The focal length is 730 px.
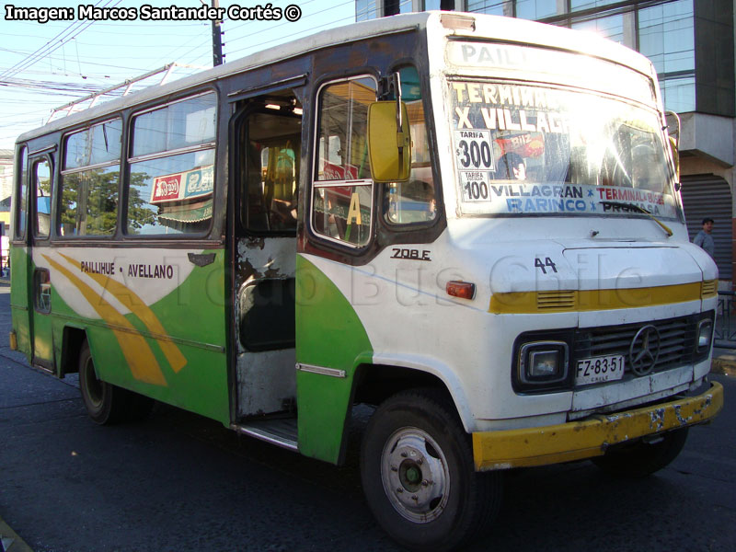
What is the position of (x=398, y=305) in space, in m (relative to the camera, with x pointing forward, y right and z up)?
(3.83, 0.16, -0.16)

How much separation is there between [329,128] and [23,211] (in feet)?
17.4

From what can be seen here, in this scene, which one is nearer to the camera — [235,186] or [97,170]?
[235,186]

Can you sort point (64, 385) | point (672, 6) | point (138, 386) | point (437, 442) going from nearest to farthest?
point (437, 442), point (138, 386), point (64, 385), point (672, 6)

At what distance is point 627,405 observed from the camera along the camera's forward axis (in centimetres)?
386

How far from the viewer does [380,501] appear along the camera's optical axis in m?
4.01

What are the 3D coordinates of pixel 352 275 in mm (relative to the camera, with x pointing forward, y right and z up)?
(4102, -85, 3)

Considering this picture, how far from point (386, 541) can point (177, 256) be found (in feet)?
8.93

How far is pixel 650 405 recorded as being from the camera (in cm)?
409

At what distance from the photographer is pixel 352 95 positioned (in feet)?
13.8

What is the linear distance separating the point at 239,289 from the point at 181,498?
57.3 inches

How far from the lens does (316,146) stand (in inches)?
173

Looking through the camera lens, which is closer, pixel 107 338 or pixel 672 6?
pixel 107 338

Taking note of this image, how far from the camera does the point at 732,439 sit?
5980mm

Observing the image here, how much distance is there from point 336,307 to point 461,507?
131 centimetres

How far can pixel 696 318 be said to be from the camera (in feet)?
14.0

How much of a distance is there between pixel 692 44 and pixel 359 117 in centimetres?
1171

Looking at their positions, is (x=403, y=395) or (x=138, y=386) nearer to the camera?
(x=403, y=395)

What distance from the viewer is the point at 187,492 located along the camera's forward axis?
16.5ft

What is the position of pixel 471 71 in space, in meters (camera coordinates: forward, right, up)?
(3.85, 0.54, 1.07)

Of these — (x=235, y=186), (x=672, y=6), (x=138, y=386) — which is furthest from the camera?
(x=672, y=6)

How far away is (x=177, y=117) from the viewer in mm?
5762

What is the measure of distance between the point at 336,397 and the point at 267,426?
40.1 inches
